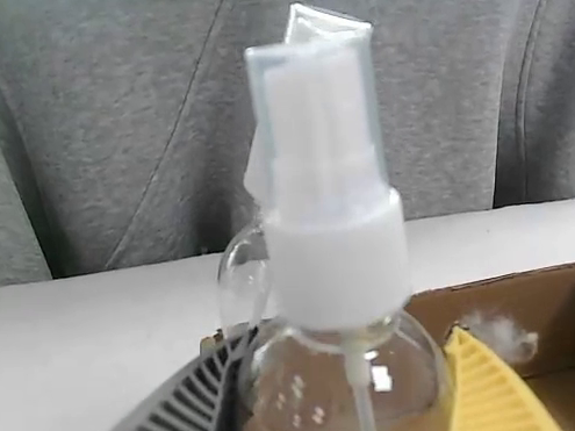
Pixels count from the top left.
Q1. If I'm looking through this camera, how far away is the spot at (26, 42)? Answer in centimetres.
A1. 30.8 centimetres from the camera.

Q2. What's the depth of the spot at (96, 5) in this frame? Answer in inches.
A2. The depth is 11.9 inches.

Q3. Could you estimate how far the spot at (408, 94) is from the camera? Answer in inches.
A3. Approximately 13.3 inches.

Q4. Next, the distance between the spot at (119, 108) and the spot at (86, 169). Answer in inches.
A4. Approximately 1.8 inches.

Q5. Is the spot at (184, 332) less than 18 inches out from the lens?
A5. Yep

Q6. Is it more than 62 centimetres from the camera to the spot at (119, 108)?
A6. Nope

